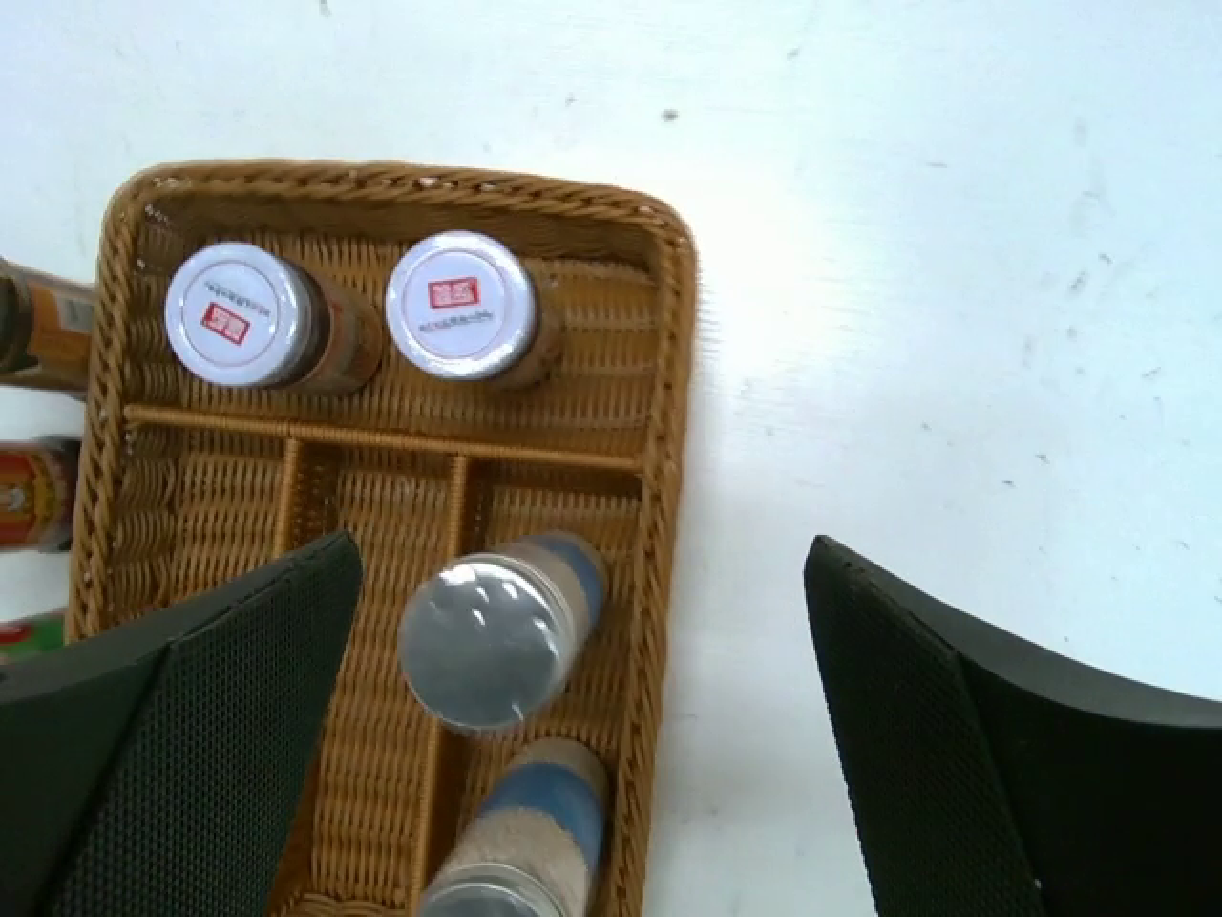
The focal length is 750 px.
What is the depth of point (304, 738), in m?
0.124
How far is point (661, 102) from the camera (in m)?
0.405
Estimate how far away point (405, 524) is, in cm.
40.9
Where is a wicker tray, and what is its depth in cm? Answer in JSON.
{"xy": [205, 478], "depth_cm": 41.7}
